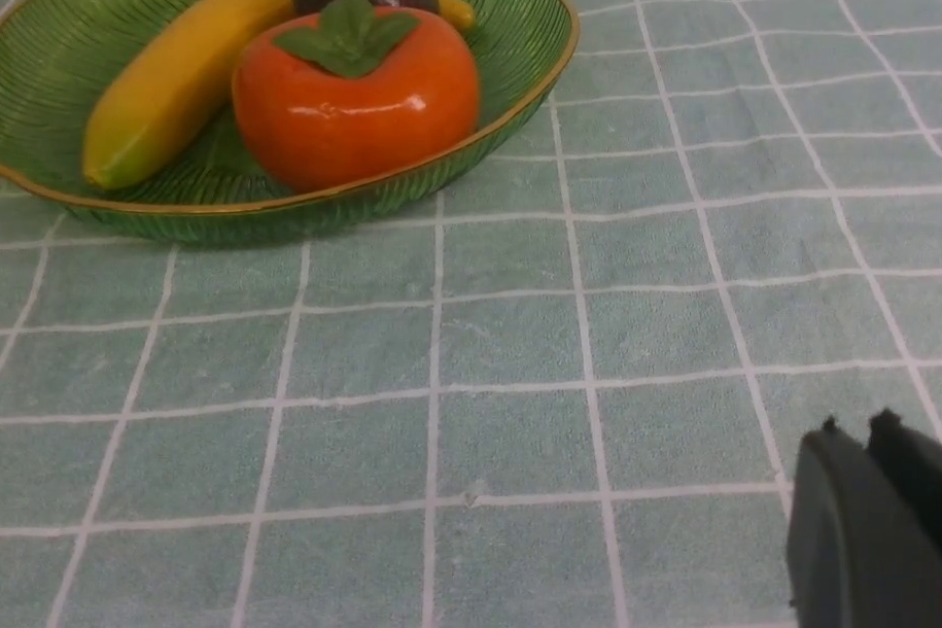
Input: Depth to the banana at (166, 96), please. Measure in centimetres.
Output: 36.8 cm
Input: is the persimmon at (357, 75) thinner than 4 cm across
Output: no
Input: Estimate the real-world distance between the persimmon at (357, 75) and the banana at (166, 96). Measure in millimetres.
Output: 96 mm
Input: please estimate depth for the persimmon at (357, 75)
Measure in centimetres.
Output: 31.9 cm
